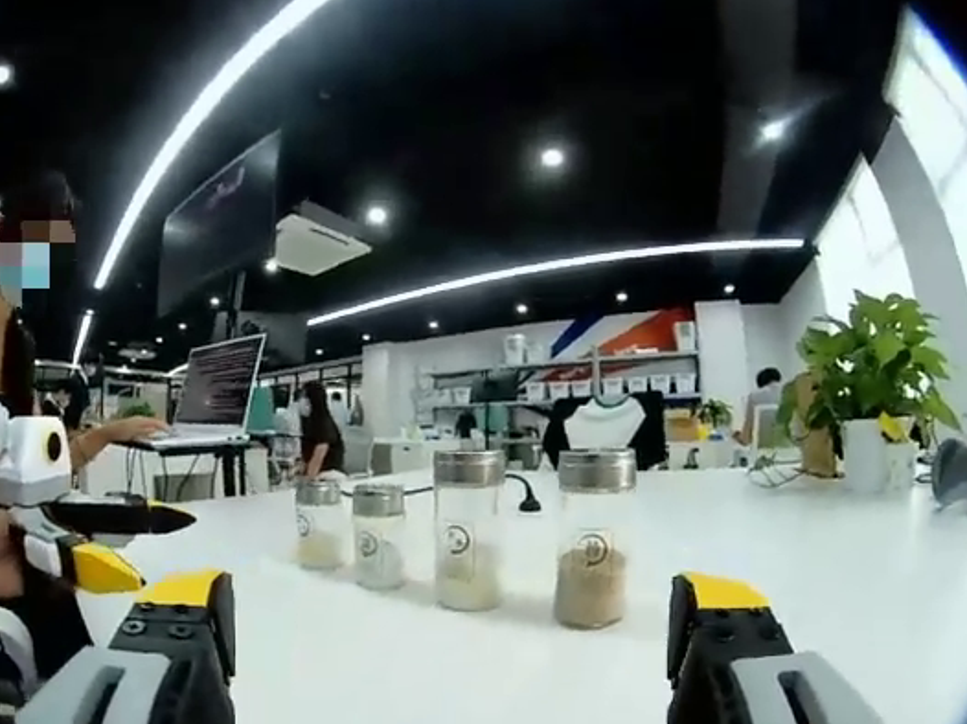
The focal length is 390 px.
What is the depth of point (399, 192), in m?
2.949
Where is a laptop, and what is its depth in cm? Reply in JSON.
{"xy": [221, 370], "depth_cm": 83.9}
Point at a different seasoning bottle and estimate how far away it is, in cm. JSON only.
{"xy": [469, 478], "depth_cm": 26.5}
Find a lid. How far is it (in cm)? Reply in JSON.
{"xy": [585, 469], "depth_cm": 22.7}
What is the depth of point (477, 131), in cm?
223.1
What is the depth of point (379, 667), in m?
0.182
